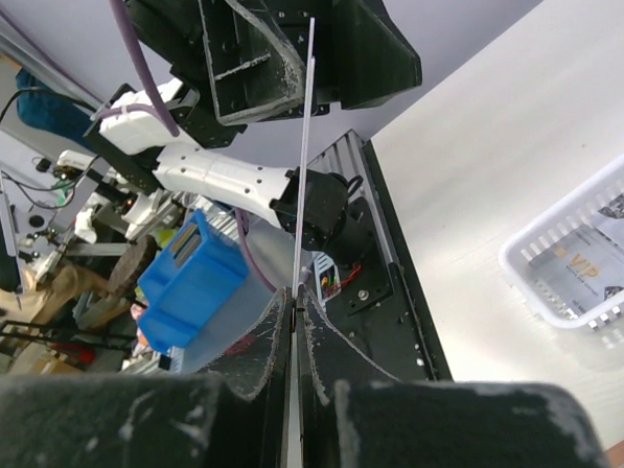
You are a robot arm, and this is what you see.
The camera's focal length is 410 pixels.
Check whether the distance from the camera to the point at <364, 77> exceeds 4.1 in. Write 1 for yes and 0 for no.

1

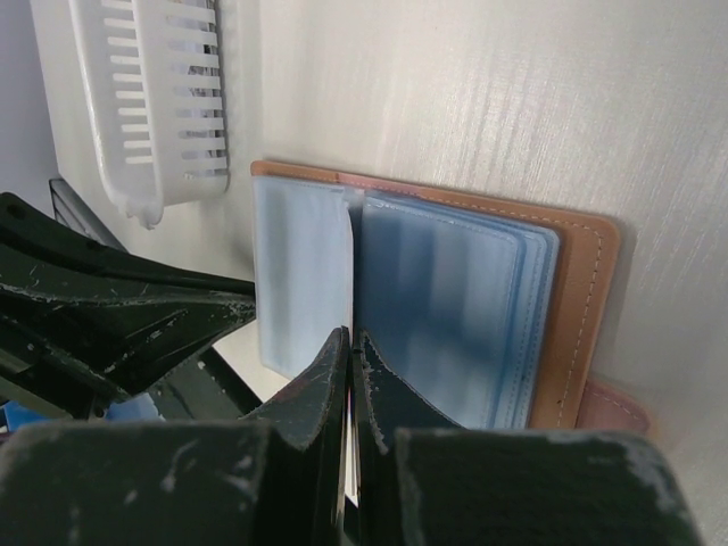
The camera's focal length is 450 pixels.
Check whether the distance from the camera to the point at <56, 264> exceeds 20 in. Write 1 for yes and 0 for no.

0

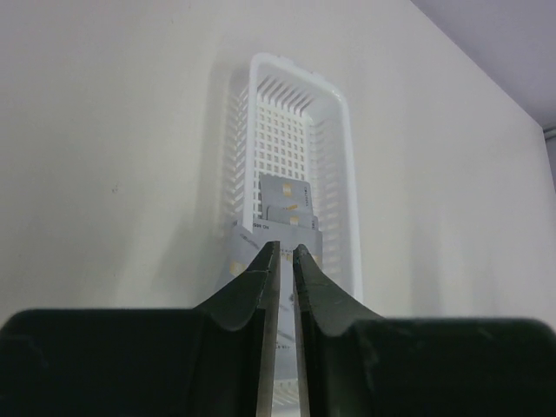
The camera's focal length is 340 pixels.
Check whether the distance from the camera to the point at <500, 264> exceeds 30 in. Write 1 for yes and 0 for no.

0

